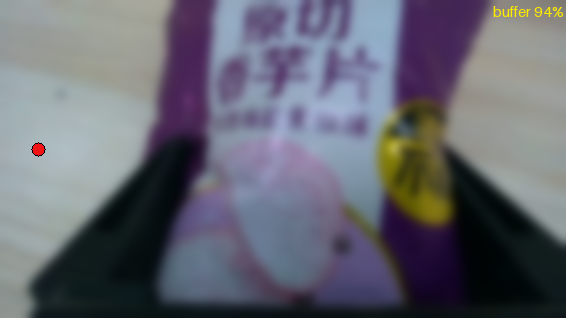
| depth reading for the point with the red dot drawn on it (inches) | 5.9 |
